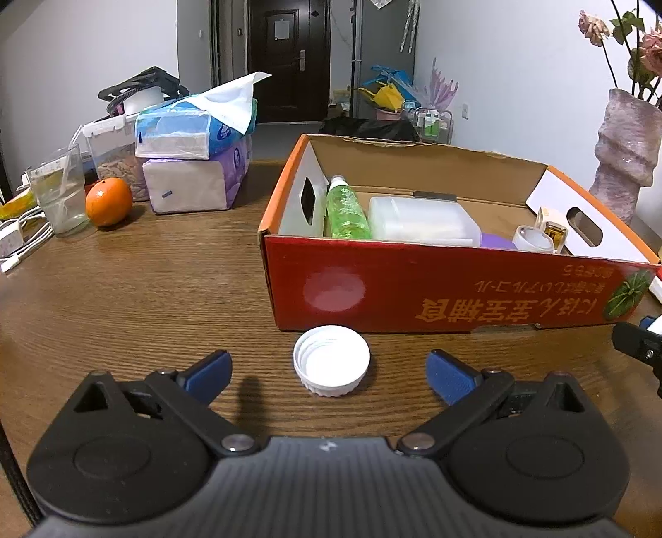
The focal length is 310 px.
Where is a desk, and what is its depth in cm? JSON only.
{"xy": [145, 290], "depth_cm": 22.3}
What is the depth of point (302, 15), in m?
3.148
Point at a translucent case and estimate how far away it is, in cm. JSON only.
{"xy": [422, 222], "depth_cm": 22.5}
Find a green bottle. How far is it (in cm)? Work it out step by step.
Pixel: (346, 209)
Edges: (327, 212), (360, 205)
Size in pixels = √((360 - 327)² + (212 - 205)²) = 34 px
Physical size ≈ 3.0 cm
Depth = focal length × physical size / size in pixels = 310 × 3.0 / 34 = 27.4 cm
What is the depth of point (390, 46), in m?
2.186
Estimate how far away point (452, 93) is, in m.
1.630
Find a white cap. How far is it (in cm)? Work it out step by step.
Pixel: (332, 359)
Edges: (293, 361), (370, 361)
Size in pixels = 370 - 293 = 77 px
Physical size ≈ 4.1 cm
Depth = focal length × physical size / size in pixels = 310 × 4.1 / 77 = 16.5 cm
